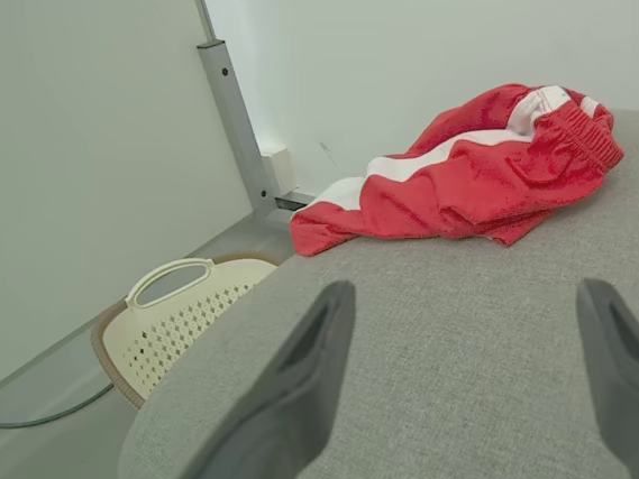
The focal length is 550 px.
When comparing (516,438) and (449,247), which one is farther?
(449,247)

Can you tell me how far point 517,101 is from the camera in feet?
1.180

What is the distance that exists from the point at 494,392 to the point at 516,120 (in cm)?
20.6

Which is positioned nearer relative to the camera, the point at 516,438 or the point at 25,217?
the point at 516,438

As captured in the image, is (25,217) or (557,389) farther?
(25,217)

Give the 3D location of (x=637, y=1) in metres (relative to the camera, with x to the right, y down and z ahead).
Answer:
(0.361, -0.280, 0.579)

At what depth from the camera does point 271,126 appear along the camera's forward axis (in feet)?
3.601

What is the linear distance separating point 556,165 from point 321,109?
70.0 cm

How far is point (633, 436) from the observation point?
72 millimetres

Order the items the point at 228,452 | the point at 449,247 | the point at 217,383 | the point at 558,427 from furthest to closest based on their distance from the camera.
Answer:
1. the point at 449,247
2. the point at 217,383
3. the point at 558,427
4. the point at 228,452

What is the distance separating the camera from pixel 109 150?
34.61 inches

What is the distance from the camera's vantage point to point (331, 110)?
0.980m

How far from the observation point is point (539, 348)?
0.806 ft

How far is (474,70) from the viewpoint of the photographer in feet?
2.497

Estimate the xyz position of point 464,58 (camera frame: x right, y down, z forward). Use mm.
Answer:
(203, -256, 764)

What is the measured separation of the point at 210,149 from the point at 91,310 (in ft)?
1.023

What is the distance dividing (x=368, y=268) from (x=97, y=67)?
64.9cm

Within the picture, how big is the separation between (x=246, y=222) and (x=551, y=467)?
0.903 m

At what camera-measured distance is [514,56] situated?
0.710 meters

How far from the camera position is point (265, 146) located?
3.692 ft

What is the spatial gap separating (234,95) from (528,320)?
2.619ft

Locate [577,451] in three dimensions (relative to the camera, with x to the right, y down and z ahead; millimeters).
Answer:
(102, 86, 197)

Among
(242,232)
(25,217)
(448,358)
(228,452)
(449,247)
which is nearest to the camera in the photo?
(228,452)
